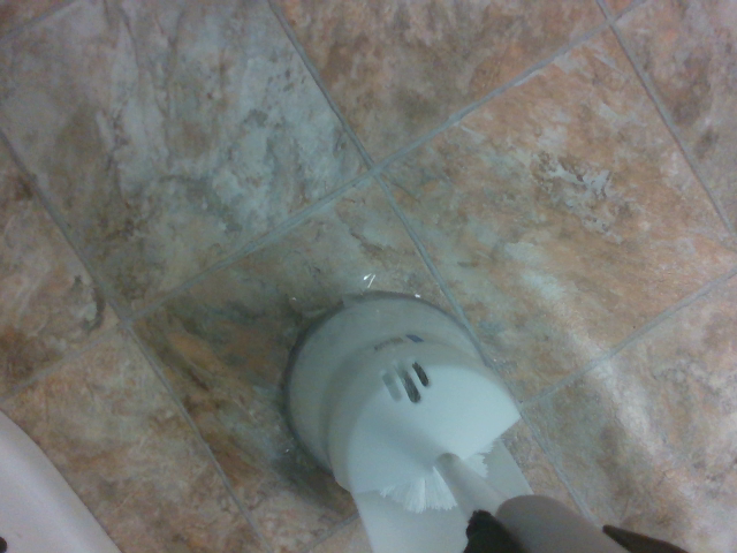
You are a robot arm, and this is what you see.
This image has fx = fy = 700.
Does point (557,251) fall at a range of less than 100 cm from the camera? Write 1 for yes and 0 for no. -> 1
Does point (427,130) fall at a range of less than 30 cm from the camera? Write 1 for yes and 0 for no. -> 0
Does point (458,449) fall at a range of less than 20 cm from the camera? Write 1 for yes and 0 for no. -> 0
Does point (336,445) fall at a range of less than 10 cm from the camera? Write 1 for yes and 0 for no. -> 0
